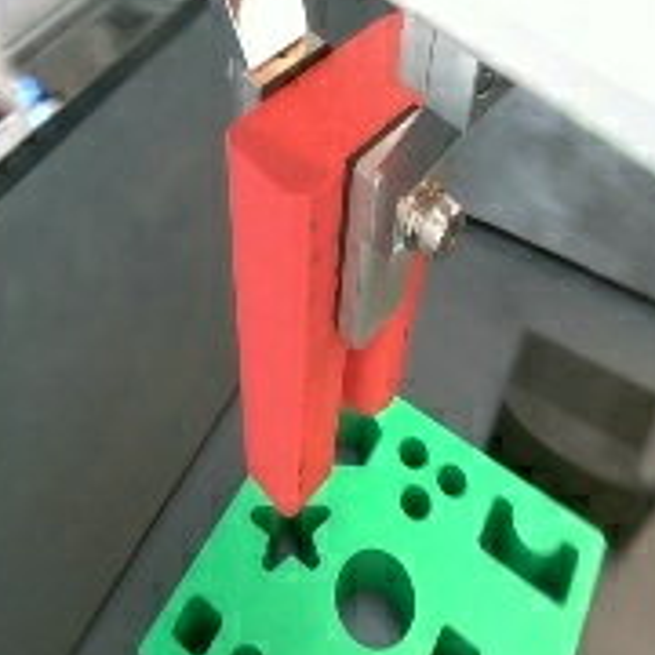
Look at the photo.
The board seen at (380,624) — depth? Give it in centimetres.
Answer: Approx. 40.9 centimetres.
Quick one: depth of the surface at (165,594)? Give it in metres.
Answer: Approx. 0.414 metres.
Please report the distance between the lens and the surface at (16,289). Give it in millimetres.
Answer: Approx. 387 millimetres.
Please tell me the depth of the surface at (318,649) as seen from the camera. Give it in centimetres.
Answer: Approx. 35.2 centimetres.
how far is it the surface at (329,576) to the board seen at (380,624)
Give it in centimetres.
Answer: Approx. 6.1 centimetres.
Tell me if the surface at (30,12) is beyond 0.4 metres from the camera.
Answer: Yes.
